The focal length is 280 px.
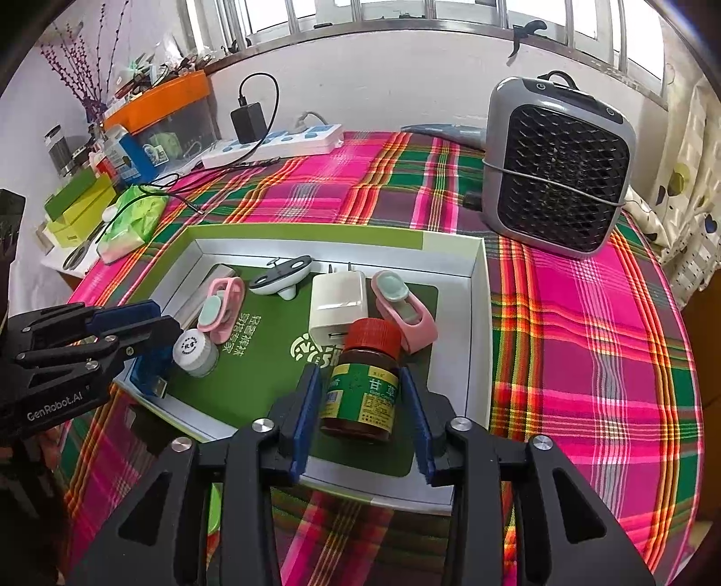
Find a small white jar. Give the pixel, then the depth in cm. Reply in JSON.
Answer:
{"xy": [196, 354], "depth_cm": 14.3}

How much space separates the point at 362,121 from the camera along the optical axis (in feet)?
1.627

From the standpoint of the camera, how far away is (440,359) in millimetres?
145

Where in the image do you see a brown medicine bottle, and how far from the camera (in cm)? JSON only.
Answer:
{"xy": [363, 388], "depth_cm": 10.8}

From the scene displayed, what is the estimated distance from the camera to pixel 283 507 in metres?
0.105

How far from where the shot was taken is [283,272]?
0.170 m

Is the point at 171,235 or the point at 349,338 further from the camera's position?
the point at 171,235

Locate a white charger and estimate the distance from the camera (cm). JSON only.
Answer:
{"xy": [338, 307], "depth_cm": 15.1}

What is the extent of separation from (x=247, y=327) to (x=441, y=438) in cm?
14.4

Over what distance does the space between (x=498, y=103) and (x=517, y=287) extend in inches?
5.05

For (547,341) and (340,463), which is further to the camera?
(547,341)

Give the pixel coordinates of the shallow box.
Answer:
(478, 316)

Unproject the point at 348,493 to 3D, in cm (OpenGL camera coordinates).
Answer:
(-0.4, -6.8, -8.2)

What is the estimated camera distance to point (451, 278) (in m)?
0.179

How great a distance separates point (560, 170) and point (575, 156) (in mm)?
16

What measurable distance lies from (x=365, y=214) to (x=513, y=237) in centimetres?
13.0

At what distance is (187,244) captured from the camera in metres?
0.211

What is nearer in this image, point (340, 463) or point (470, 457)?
point (470, 457)

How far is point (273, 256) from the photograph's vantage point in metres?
0.211

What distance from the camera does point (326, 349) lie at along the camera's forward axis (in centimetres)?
15.8

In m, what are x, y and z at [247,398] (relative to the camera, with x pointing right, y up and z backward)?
(-0.063, -0.055, -0.143)
